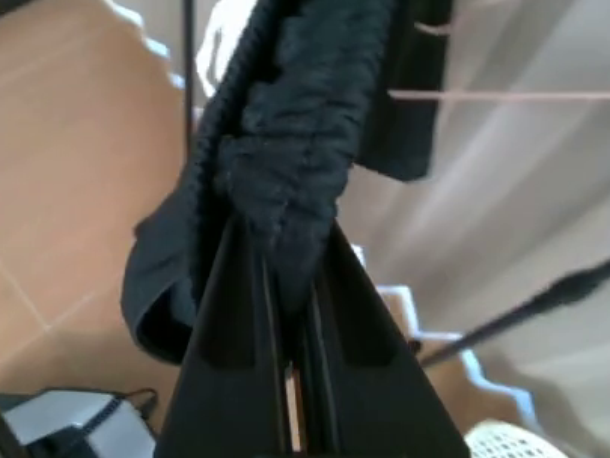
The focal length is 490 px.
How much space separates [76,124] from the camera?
1.523m

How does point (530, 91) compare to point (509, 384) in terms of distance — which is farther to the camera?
point (509, 384)

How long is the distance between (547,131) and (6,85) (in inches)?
62.79

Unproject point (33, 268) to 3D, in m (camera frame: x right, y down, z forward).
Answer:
(-0.763, 0.112, 1.289)

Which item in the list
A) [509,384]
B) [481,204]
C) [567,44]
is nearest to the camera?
[567,44]

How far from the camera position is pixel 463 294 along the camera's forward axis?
125.4 cm

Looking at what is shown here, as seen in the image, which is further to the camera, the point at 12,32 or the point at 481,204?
the point at 12,32

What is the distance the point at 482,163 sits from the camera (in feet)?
3.110

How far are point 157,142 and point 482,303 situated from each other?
3.495ft

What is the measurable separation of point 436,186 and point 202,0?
74.5 cm

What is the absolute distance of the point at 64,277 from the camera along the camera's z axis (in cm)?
129.5

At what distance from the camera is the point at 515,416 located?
1.379 m

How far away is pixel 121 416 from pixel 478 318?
881mm

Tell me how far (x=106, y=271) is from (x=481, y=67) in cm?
105.3

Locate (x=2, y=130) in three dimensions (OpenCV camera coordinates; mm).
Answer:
(-971, -319, 1459)

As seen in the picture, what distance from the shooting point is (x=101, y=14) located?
176.4 centimetres

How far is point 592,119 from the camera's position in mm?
762

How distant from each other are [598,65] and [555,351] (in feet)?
2.208

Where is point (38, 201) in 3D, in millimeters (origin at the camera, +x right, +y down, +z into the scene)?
(-799, -85, 1378)

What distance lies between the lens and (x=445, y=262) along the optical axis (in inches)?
48.50

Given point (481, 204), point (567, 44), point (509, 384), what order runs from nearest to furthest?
point (567, 44), point (481, 204), point (509, 384)

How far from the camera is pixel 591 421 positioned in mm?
1201

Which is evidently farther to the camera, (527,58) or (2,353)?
(2,353)
